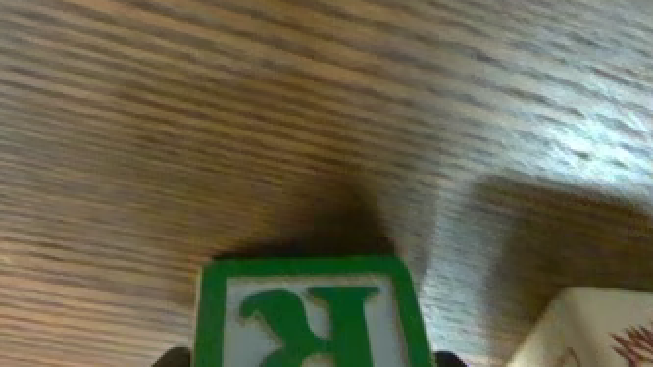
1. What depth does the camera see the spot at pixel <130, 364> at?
~10.6 cm
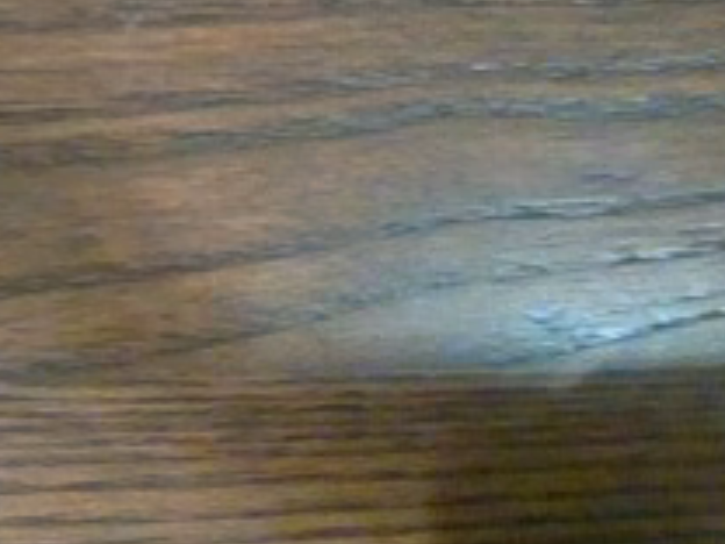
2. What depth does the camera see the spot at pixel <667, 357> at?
~10.3 cm
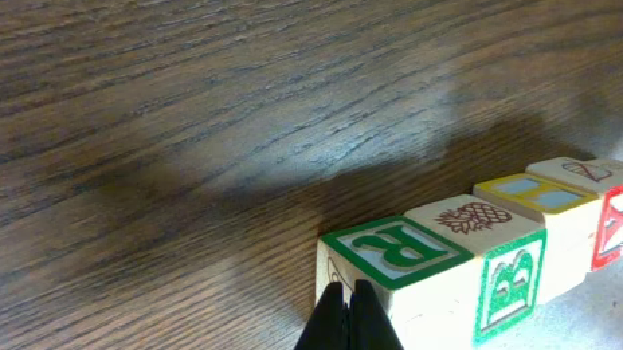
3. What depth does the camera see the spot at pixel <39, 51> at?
~7.7 cm
